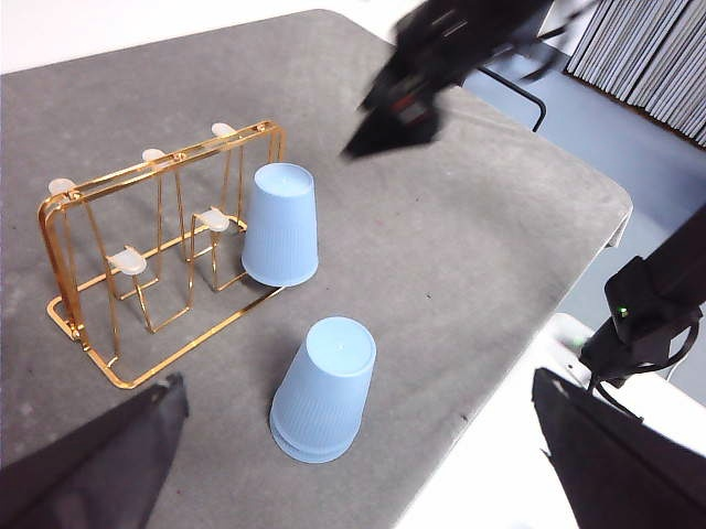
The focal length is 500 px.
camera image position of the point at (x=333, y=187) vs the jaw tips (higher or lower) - higher
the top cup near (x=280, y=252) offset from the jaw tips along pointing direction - 0.380 m
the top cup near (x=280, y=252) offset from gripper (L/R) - 0.084 m to the left
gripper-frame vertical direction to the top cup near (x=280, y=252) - down
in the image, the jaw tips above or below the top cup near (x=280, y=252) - below
